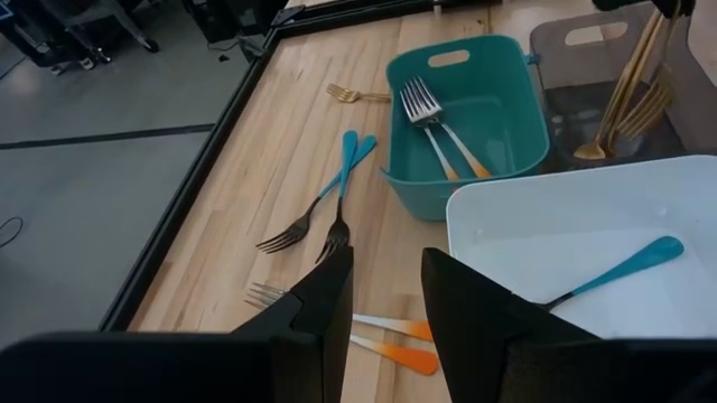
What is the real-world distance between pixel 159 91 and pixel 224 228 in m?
2.759

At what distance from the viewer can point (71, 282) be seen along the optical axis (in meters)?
1.712

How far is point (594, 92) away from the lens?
16.34 inches

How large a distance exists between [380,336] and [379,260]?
7.6 centimetres

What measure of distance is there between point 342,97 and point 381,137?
0.115 m

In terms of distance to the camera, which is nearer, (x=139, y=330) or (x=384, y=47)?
(x=139, y=330)

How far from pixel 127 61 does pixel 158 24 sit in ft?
1.972

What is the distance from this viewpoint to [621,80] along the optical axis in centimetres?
33.7

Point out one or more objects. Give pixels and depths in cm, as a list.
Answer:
- grey tray (588, 46): 39.5 cm
- teal tray (465, 180): 29.4 cm
- white tray (527, 225): 31.6 cm

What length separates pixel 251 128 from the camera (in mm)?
570

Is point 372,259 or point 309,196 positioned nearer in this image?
point 372,259

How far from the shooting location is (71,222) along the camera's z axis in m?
2.005

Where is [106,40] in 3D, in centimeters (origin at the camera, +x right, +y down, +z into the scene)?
(-241.4, -156.3, 341.3)

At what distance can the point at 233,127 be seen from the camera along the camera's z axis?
0.585 metres

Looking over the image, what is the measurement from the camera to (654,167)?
250 millimetres

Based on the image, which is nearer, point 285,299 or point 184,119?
point 285,299

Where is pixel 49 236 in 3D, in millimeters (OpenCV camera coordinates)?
(-1717, 175, 1981)

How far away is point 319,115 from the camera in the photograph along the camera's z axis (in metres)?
0.538
